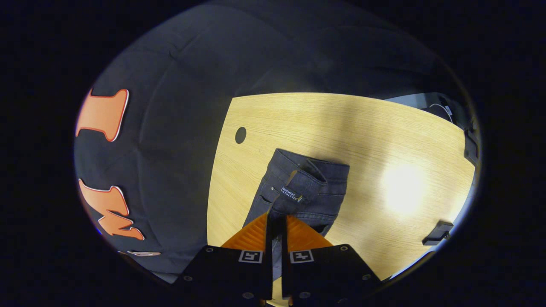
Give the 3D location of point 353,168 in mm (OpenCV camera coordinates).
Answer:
(135, 22, 205)

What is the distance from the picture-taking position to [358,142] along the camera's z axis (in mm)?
204

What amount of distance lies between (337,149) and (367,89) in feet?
2.456

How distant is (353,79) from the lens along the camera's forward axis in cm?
58.6

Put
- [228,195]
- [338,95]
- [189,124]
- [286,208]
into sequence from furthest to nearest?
1. [228,195]
2. [189,124]
3. [338,95]
4. [286,208]

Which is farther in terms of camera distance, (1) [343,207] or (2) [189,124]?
(2) [189,124]

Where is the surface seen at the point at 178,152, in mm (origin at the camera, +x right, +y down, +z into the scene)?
(-303, -15, 363)

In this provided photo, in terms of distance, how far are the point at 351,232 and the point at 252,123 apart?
15.34 inches

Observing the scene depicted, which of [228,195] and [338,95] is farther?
[228,195]

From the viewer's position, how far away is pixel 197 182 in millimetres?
456

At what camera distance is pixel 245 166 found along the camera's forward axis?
37.9 cm

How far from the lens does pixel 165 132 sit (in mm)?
306

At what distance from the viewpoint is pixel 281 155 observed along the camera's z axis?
300mm

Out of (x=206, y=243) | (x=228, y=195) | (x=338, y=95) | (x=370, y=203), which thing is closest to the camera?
(x=370, y=203)

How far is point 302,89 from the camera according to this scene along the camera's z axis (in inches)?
23.78

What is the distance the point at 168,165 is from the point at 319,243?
45.9cm

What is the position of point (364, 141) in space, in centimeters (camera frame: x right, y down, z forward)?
(15.4, -2.9, 19.6)

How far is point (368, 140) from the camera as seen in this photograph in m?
0.191

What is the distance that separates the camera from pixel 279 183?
288 millimetres

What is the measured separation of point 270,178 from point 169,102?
0.373 metres

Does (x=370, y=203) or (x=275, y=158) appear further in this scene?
(x=275, y=158)

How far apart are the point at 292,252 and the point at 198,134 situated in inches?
17.93

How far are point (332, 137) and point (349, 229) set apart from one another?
0.642ft
